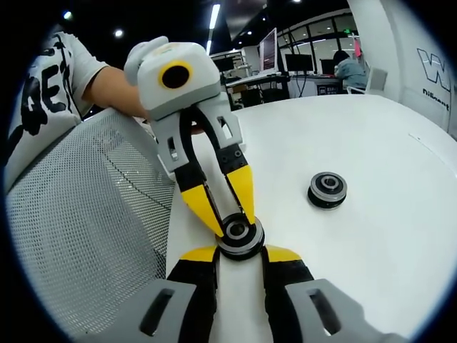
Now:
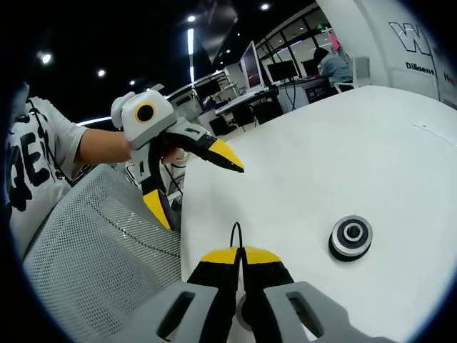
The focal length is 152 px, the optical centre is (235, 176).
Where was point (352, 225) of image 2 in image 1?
[329, 177]
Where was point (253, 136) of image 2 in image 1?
[257, 110]
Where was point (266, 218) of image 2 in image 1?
[257, 167]
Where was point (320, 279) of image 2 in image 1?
[298, 218]
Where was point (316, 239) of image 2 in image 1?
[298, 188]
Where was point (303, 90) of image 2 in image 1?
[314, 85]
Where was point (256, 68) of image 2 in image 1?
[273, 53]
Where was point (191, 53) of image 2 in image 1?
[211, 27]
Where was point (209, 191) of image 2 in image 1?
[209, 145]
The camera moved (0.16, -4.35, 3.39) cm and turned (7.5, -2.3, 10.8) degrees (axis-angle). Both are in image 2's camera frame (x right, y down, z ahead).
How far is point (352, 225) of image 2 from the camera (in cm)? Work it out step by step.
Match in image 1: (329, 177)
Lens distortion: too large to triangulate
Depth ≈ 10.0 cm
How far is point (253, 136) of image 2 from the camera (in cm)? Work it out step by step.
Match in image 1: (257, 110)
Lens distortion: small
With the camera's turn undone = (257, 110) rotated by (-7.5, 2.3, -10.8) degrees = (252, 129)
Parallax in y = 129 - 136 = -7 px, too small to triangulate
Depth ≈ 46.4 cm
